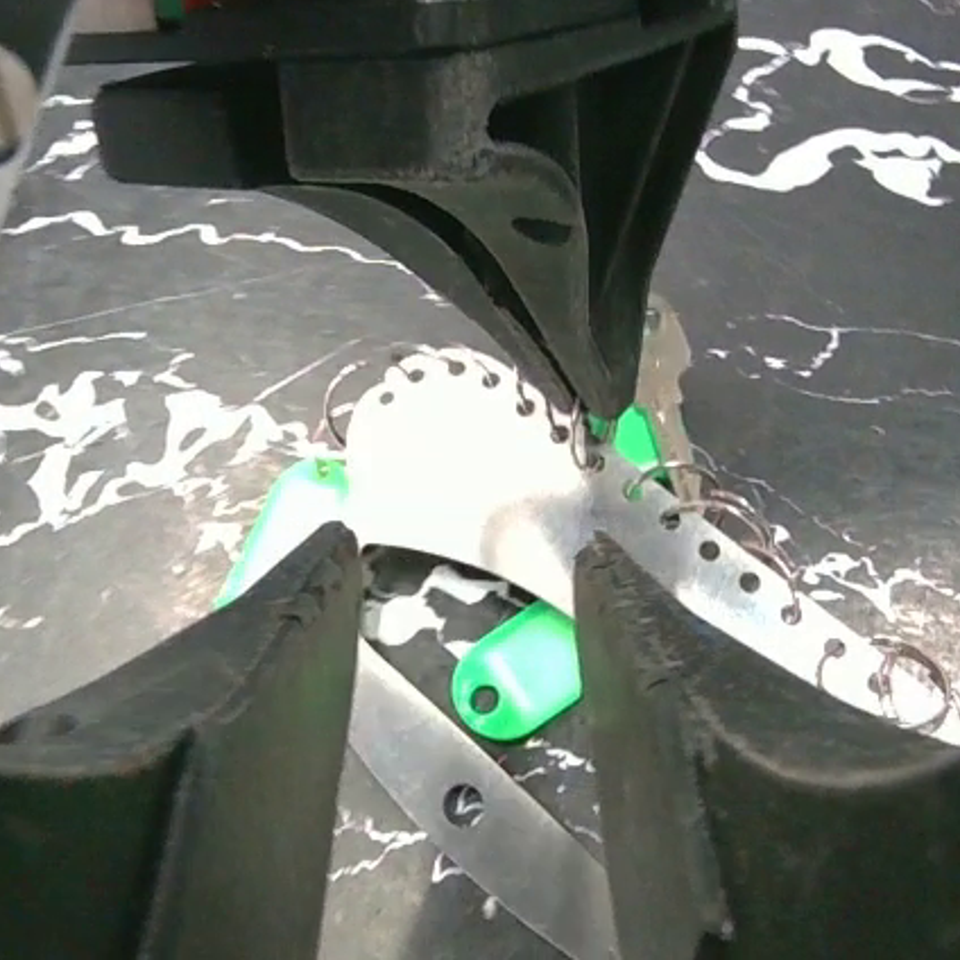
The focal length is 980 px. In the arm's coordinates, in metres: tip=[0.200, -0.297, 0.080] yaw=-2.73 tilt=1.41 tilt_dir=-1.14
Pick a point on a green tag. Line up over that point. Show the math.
Green tag: at (515, 678)
Spot straight below the gripper: (503, 659)
Gap right in the picture ≈ 0.003 m
Gap up in the picture ≈ -0.003 m
Picture right, in the arm's axes = (cos(yaw), sin(yaw)) = (cos(-2.73), sin(-2.73)) = (-0.916, -0.400)
Picture up, in the arm's axes = (-sin(yaw), cos(yaw)) = (0.400, -0.916)
Move = gap right · picture right + gap up · picture up = 0.003 · (-0.916, -0.400) + (-0.003) · (0.400, -0.916) = (-0.004, 0.002) m
Target = tip + move = (0.200, -0.297) + (-0.004, 0.002) = (0.196, -0.295) m
Length of the move = √((-0.004)² + 0.002²) = 0.004 m
Lined up before the move (within 0.02 m)? 0.004 < 0.02, so yes
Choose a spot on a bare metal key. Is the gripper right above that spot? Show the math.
Bare metal key: at (669, 349)
Spot straight below the gripper: (503, 659)
Gap right in the picture ≈ 0.041 m
Gap up in the picture ≈ 0.071 m
Picture right, in the arm's axes = (cos(yaw), sin(yaw)) = (cos(-2.73), sin(-2.73)) = (-0.916, -0.400)
Picture up, in the arm's axes = (-sin(yaw), cos(yaw)) = (0.400, -0.916)
Move = gap right · picture right + gap up · picture up = 0.041 · (-0.916, -0.400) + 0.071 · (0.400, -0.916) = (-0.009, -0.081) m
Target = tip + move = (0.200, -0.297) + (-0.009, -0.081) = (0.191, -0.378) m
Length of the move = √((-0.009)² + (-0.081)²) = 0.081 m
Lined up (within 0.02 m)? 0.081 ≥ 0.02, so no
